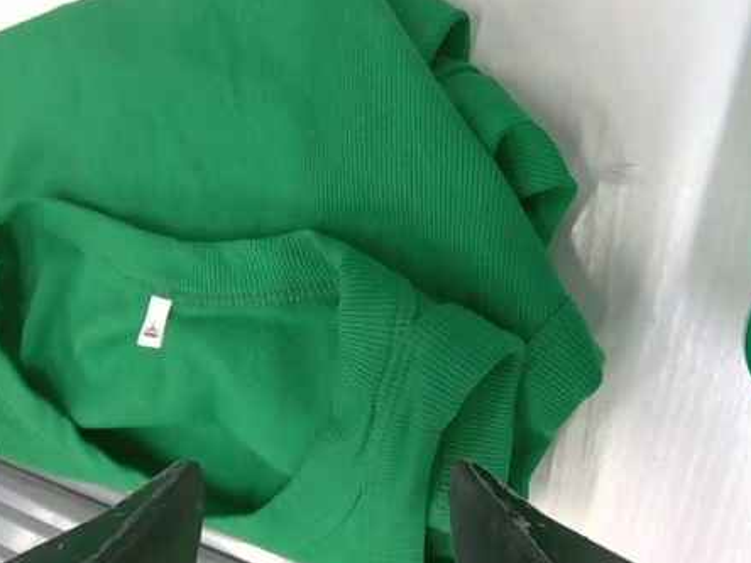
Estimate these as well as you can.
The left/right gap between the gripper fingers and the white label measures 6 cm to the left.
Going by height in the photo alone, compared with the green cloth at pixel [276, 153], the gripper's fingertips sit lower.
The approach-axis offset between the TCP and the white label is 8 cm.
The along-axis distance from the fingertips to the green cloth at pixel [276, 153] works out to 12 cm.
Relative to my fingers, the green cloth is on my left.
